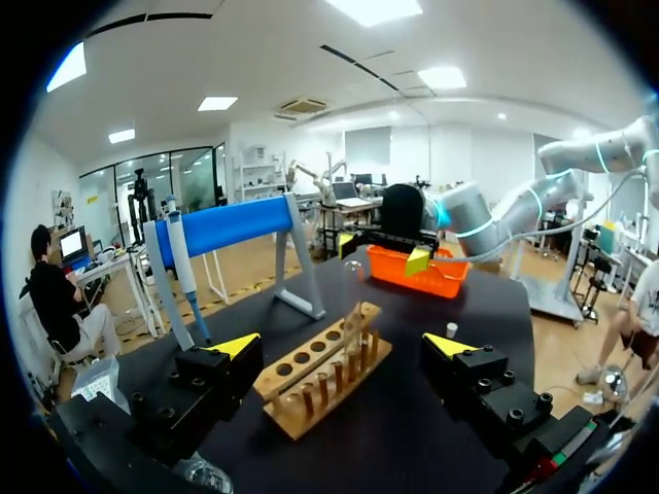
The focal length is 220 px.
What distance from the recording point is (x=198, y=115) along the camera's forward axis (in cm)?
281.5

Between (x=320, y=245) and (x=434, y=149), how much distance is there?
12.197 feet

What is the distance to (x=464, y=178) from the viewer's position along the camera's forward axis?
4.193 metres

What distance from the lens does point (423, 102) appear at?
2.959 metres

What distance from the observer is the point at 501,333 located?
1.215 feet

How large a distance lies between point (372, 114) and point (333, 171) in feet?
6.668

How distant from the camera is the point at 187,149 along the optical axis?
403.3 centimetres

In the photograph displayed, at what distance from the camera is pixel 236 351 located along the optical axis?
0.080 meters

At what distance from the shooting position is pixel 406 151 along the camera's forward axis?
4.904 metres

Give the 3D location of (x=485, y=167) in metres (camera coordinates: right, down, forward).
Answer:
(3.221, -2.016, 3.792)

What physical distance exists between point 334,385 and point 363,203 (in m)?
2.243

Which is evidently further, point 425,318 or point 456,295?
point 456,295

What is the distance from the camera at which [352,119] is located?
4451 mm

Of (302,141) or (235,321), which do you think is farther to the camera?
(302,141)

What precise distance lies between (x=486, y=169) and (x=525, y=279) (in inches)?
124.14

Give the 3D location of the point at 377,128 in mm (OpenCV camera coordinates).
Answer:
(989, -3503, 5118)

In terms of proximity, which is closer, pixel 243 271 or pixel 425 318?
pixel 425 318

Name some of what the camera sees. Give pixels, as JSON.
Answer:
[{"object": "rack", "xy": [324, 371]}]
